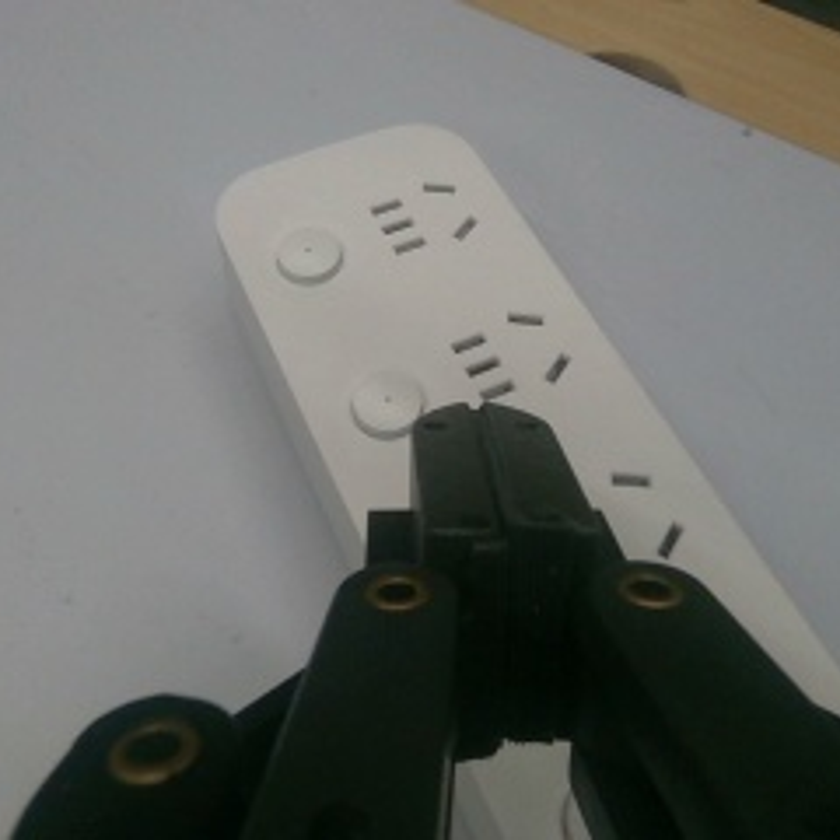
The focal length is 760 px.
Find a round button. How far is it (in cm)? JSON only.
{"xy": [386, 404], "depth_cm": 15.3}
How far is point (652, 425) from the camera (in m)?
0.15
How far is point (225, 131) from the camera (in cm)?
23.3
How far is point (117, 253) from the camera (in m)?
0.21
